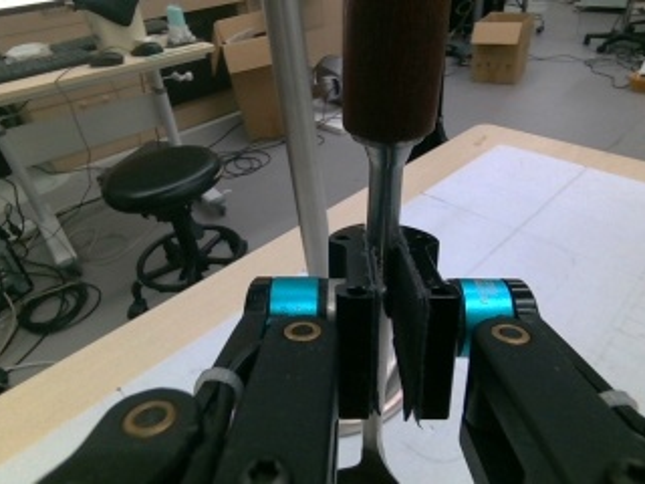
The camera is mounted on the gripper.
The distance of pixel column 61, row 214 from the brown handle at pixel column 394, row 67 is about 221.0 cm.
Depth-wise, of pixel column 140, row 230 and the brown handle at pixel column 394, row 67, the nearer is the brown handle at pixel column 394, row 67.
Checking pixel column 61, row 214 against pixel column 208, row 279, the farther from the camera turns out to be pixel column 61, row 214.
